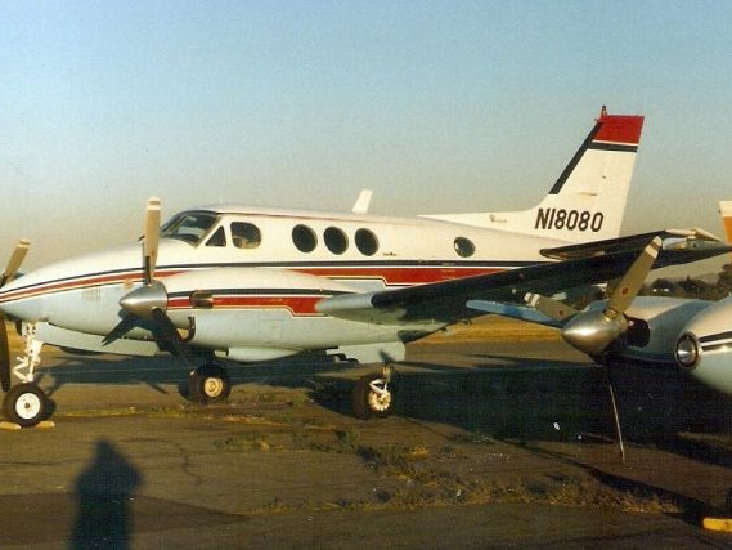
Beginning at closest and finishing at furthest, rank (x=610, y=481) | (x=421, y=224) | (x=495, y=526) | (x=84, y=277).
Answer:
1. (x=495, y=526)
2. (x=610, y=481)
3. (x=84, y=277)
4. (x=421, y=224)

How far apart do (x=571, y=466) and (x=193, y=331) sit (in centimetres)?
561

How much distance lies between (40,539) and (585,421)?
30.0ft

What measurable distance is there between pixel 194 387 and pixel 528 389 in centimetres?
657

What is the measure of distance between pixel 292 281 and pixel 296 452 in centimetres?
363

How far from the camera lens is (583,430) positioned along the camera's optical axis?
534 inches

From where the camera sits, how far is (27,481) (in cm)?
956

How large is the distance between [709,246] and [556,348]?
19.2m

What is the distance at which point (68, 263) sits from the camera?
13966 mm

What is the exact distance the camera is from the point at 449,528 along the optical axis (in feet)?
25.5

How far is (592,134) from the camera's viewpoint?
19101mm

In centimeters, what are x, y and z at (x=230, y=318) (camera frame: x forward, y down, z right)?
(1388, 61, -188)

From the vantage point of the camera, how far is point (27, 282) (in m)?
13.7

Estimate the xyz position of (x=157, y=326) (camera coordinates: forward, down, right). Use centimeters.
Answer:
(1411, 73, -295)

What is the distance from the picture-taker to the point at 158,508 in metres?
8.39

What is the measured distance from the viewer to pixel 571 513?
8.40 meters

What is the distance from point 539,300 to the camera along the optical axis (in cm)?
1047

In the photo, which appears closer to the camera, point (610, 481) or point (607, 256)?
point (610, 481)

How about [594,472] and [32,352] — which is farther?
[32,352]

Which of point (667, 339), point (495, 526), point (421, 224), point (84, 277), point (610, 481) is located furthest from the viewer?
point (421, 224)

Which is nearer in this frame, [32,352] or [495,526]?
[495,526]

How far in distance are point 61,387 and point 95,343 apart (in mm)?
5210

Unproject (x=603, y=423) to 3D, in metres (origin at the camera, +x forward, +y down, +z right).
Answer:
(14.30, 2.11, 3.39)
